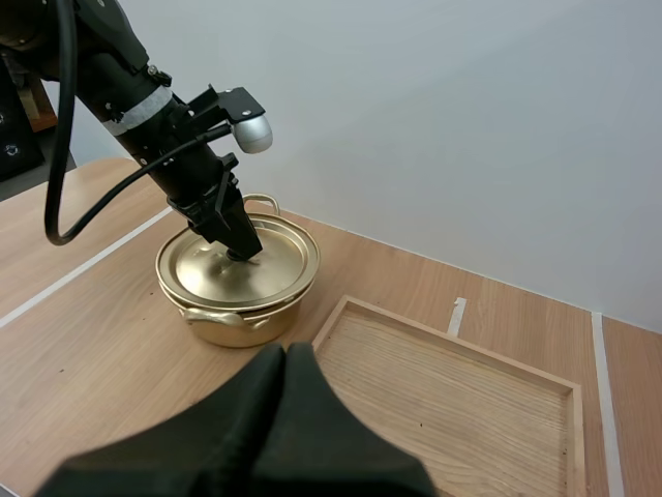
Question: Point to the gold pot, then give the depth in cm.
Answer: 233,321, 35 cm

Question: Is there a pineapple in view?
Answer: No

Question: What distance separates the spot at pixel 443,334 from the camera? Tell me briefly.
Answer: It's roughly 43 cm from the lens.

